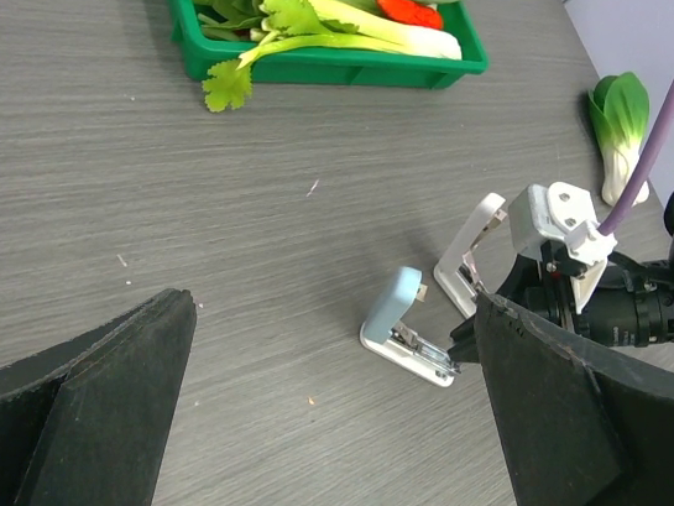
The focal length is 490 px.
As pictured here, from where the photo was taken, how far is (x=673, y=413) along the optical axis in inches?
2.44

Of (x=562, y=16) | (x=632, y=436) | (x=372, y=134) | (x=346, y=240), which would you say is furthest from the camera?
(x=562, y=16)

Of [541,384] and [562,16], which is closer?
[541,384]

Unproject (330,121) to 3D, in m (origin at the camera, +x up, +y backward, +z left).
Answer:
(0.138, -0.508, 0.006)

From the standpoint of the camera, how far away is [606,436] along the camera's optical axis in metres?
0.077

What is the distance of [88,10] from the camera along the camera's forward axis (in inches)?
16.33

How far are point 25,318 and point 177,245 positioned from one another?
114mm

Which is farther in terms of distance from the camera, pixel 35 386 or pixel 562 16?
pixel 562 16

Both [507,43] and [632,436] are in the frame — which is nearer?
[632,436]

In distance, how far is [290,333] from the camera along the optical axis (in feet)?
1.340

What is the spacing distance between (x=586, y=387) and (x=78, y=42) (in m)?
0.456

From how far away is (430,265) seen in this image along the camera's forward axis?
1.674ft

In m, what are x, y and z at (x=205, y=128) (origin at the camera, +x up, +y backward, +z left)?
(0.112, -0.434, 0.118)

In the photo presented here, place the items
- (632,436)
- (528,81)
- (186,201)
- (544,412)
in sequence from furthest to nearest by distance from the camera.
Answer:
(528,81) > (186,201) > (544,412) > (632,436)

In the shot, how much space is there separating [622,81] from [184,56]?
686mm

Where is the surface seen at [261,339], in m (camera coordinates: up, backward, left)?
(-0.070, -0.395, 0.061)

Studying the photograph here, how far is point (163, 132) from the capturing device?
41.2 centimetres

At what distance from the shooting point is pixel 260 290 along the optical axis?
40.8 cm

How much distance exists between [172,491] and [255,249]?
0.627ft

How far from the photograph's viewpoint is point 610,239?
0.860ft

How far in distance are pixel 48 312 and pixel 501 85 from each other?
63.1cm

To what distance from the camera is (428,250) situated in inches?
20.32

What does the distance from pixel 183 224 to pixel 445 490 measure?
32.3 cm
